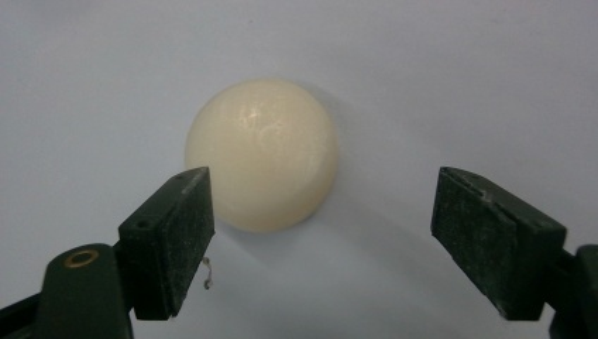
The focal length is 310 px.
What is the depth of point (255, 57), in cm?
17.6
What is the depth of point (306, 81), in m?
0.166
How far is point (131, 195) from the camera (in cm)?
16.4
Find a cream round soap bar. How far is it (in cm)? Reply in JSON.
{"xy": [263, 136], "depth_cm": 12.3}
